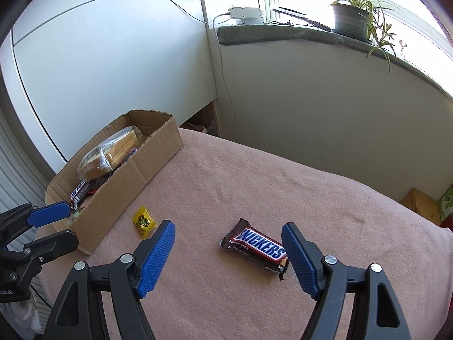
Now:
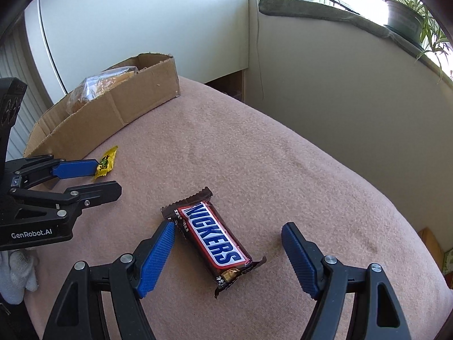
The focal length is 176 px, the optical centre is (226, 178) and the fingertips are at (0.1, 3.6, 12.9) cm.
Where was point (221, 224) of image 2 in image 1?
[266, 237]
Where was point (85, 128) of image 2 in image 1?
[117, 194]
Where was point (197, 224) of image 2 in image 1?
[252, 242]
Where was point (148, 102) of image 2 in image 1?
[162, 159]
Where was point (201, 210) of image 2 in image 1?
[250, 233]
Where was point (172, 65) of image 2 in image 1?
[174, 123]
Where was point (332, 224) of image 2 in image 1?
[328, 214]
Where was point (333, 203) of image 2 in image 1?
[325, 201]
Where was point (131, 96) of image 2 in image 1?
[149, 157]
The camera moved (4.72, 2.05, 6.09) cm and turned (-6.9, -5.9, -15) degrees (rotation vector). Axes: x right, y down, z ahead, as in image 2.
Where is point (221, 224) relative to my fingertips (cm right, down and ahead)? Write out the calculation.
In image 1: (266, 237)
Lens distortion: small
Without the rotation = (266, 237) rotated by (6.9, 5.9, 15) degrees = (270, 226)
Parallax in x = 270 - 221 = 49 px
Pixels from centre = 270 - 226 = 44 px
Depth = (focal length * move right - pixels from centre * move ahead) / parallax = (176 * 4.72 - 44 * 6.09) / 49 = (830.72 - 267.96) / 49 = 562.76 / 49 = 11.5 cm
Right of the camera = (x - centre x) * depth / focal length = (221 - 226) * 11.5 / 176 = -0.3 cm
Down from the camera = (y - centre y) * depth / focal length = (224 - 178) * 11.5 / 176 = 3.0 cm
Offset = (right, down, depth) - fingertips = (-0.3, 3.0, 11.5) - (0.1, 3.6, 12.9) = (-0.4, -0.6, -1.4) cm
Between the fingers? yes
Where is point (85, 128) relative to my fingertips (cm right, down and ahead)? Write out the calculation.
In image 1: (117, 194)
Lens distortion: too large to triangulate
Estimated depth ≈ 15.6 cm
Right of the camera ≈ -17.1 cm
Down from the camera ≈ -6.0 cm
Offset = (right, down, depth) - fingertips = (-17.1, -6.0, 15.6) - (0.1, 3.6, 12.9) = (-17.2, -9.6, 2.7) cm
Between the fingers? no
